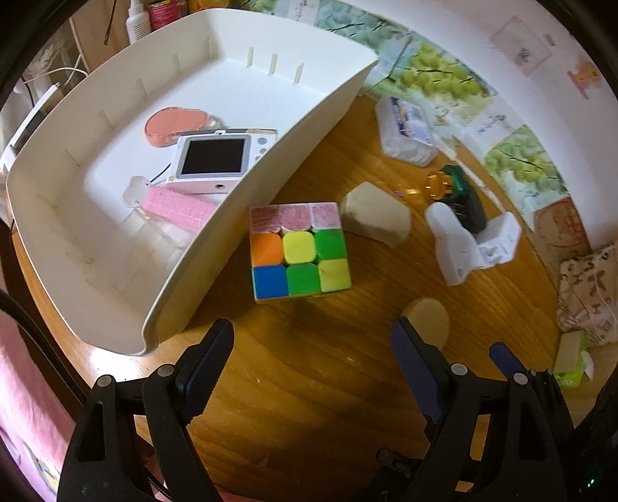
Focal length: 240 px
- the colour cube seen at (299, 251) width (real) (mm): 54
